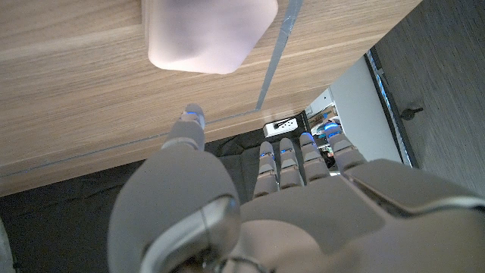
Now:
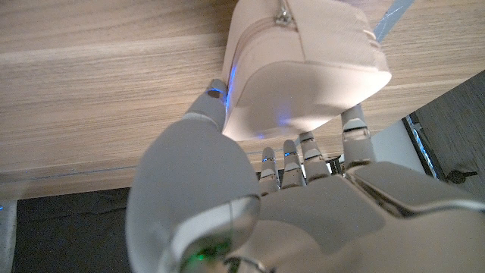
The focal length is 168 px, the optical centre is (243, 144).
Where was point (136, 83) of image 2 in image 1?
[85, 73]
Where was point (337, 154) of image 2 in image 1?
[302, 109]
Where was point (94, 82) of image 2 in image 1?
[42, 77]
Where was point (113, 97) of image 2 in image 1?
[65, 88]
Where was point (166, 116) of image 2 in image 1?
[124, 98]
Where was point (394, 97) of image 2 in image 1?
[330, 55]
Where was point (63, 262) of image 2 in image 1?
[63, 244]
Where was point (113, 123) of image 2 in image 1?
[73, 112]
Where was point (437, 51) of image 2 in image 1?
[350, 15]
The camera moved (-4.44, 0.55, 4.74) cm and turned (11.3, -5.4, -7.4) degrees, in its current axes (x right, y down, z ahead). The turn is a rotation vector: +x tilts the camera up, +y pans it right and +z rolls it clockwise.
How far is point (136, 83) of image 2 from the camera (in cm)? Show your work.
In image 1: (85, 73)
Lens distortion: small, but non-square pixels can throw off triangulation
Depth by eye ≈ 20.5 cm
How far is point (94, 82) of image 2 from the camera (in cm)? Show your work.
In image 1: (42, 77)
Lens distortion: small, but non-square pixels can throw off triangulation
Depth by eye ≈ 19.7 cm
